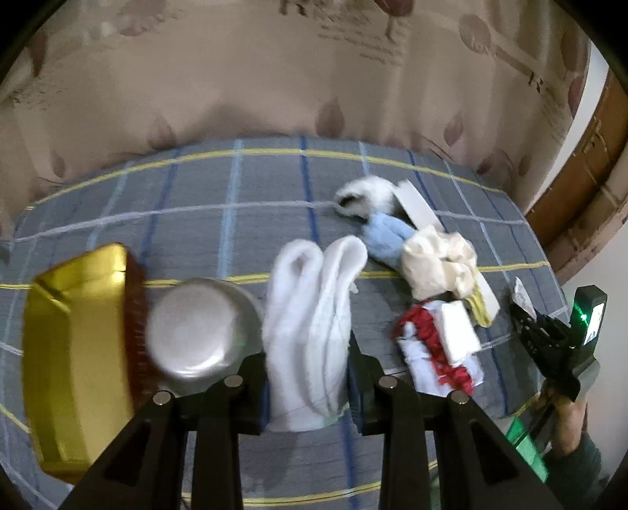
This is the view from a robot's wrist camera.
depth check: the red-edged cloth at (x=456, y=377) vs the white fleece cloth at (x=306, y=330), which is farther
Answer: the red-edged cloth
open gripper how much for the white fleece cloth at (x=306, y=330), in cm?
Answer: 3.9 centimeters
